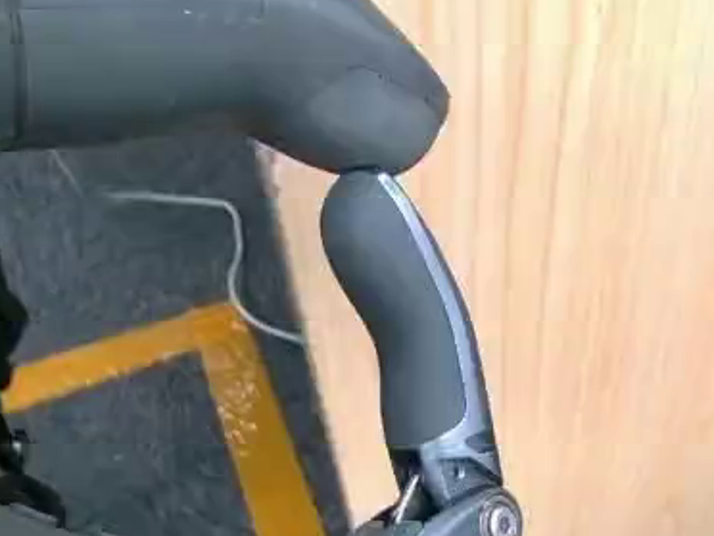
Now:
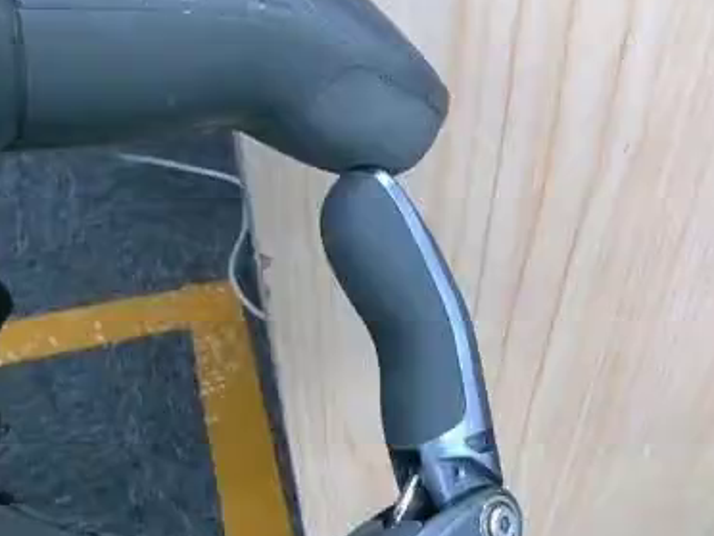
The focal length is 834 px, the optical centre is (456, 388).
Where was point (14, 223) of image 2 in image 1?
[16, 274]
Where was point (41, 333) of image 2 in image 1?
[55, 373]
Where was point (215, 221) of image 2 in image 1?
[211, 244]
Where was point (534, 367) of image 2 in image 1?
[540, 266]
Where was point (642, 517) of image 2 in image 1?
[666, 434]
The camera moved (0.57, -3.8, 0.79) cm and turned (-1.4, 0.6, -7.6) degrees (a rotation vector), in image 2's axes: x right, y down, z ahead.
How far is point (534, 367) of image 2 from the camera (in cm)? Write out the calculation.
Same point in image 1: (540, 266)
Lens distortion: small
With the camera's turn undone = (540, 266) rotated by (1.4, -0.6, 7.6) degrees = (548, 257)
Disparity in y = 257 − 367 = -110 px
Pixels from centre = 257 − 388 = -131 px
Depth = (focal length × move down − pixels from centre × move ahead) ÷ disparity = (834 × (-3.8) − (-131) × 0.79) ÷ (-110) = (-3169.2 − (-103.49)) ÷ (-110) = -3065.71 ÷ (-110) = 27.9 cm
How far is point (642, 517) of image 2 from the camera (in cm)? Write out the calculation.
Same point in image 1: (666, 434)
Lens distortion: small
With the camera's turn undone = (666, 434) rotated by (1.4, -0.6, 7.6) degrees = (650, 440)
Disparity in y = 440 − 517 = -77 px
Pixels from centre = 440 − 388 = 52 px
Depth = (focal length × move down − pixels from centre × move ahead) ÷ disparity = (834 × (-3.8) − 52 × 0.79) ÷ (-77) = (-3169.2 − 41.08) ÷ (-77) = -3210.28 ÷ (-77) = 41.7 cm
